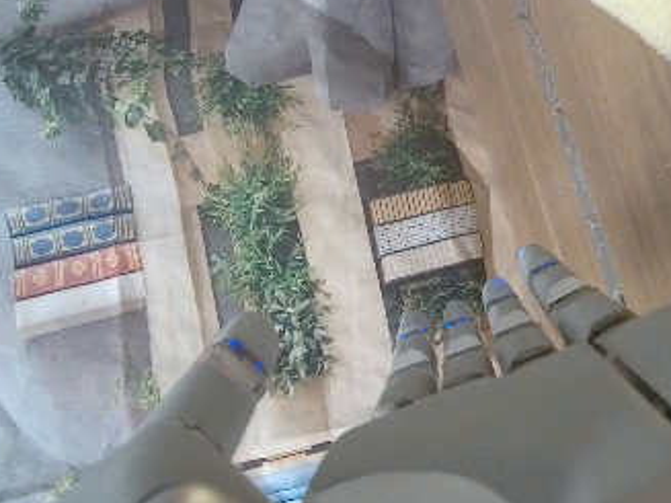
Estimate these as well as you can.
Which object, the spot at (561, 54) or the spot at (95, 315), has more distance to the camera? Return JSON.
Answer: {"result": "spot at (95, 315)"}
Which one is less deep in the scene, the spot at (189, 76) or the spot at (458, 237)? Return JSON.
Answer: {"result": "spot at (458, 237)"}
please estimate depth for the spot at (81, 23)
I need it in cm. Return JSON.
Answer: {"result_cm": 66.7}
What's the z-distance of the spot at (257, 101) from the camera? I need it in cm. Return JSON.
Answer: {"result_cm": 56.5}
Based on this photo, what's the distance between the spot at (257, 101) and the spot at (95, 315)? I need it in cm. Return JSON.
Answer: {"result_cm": 28.2}
